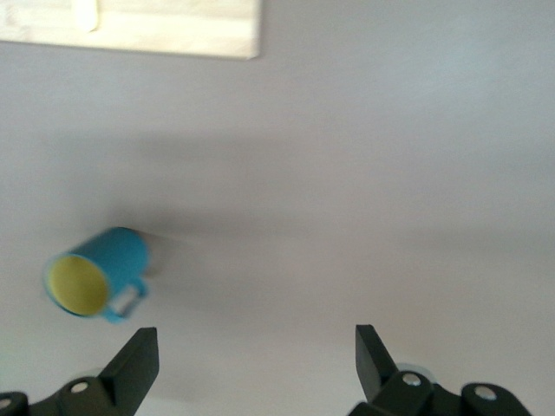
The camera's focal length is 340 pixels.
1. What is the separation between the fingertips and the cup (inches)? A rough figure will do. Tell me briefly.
That's about 13 inches.
